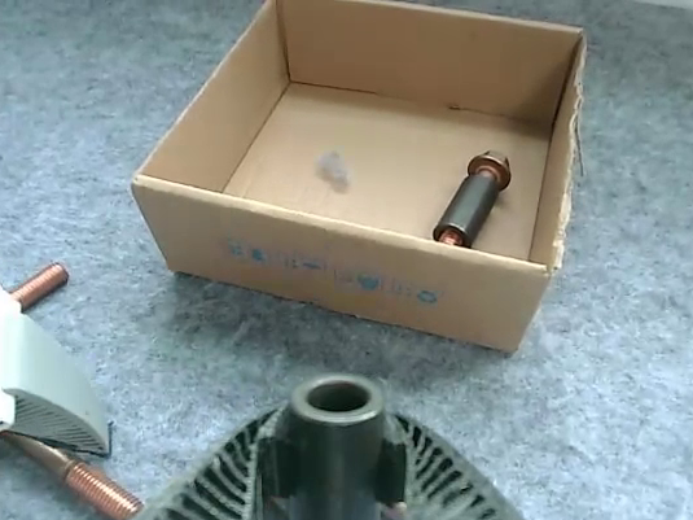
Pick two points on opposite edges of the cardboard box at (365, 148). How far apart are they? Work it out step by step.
Physical size ≈ 15.8 cm
Endpoints: (188, 107), (570, 196)
Apparent size = √((570 - 188)² + (196 - 107)²) = 392 px
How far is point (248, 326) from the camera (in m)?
0.241
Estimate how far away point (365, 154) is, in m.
0.297
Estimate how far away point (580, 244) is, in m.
0.263
